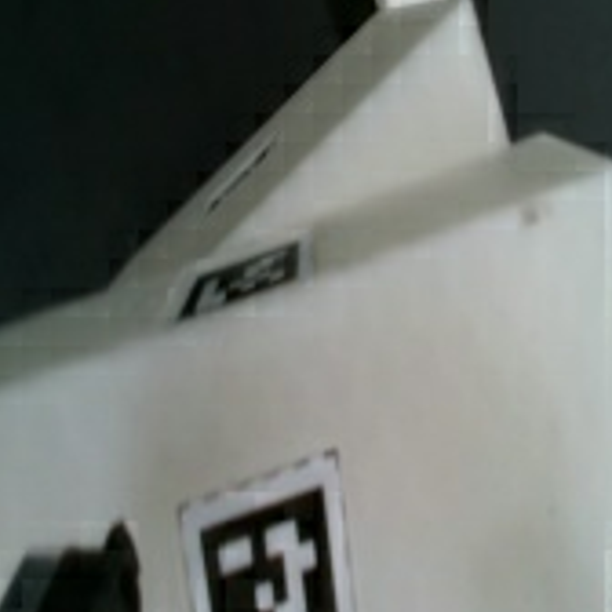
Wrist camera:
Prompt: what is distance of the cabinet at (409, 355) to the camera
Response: Maybe 3.4 in.

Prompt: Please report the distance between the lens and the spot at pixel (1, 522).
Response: Close to 3.5 in.

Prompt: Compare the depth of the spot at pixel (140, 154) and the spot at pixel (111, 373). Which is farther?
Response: The spot at pixel (140, 154), by depth.

